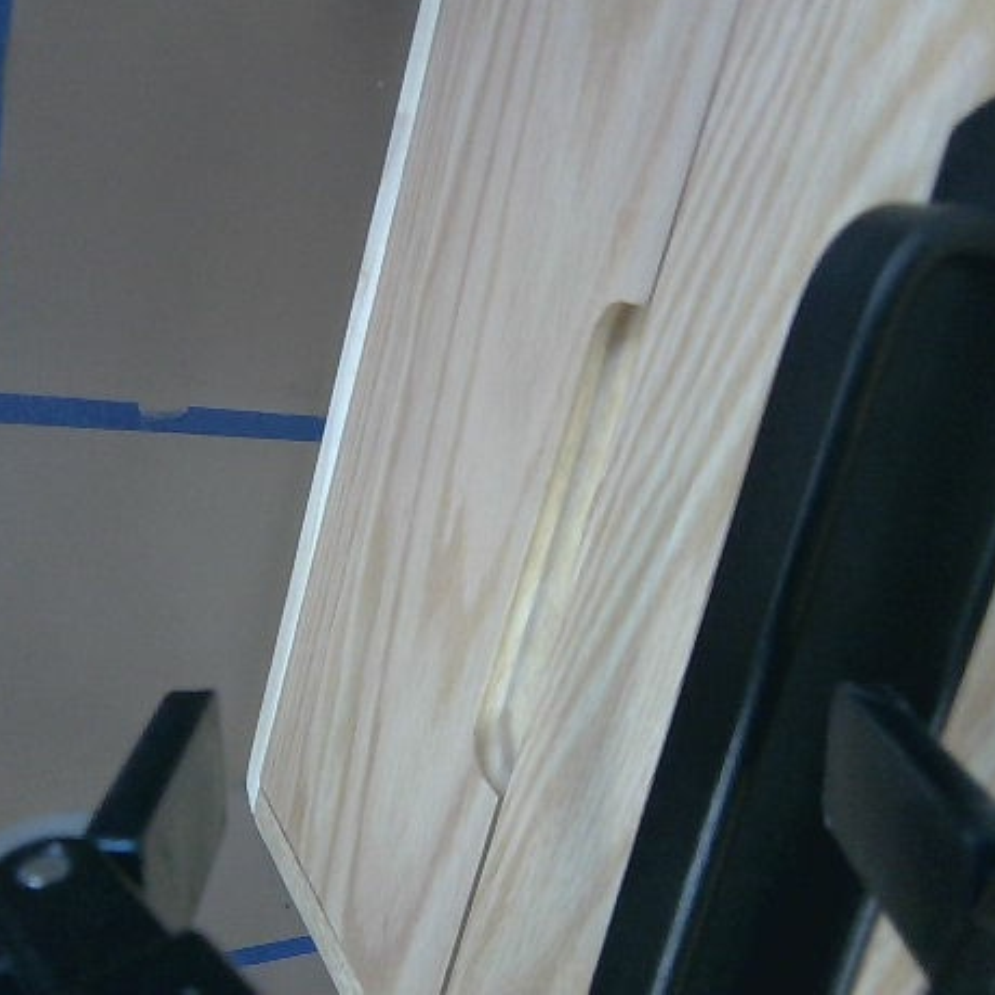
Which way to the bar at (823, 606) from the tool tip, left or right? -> right
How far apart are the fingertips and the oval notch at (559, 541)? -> roughly 3.3 in
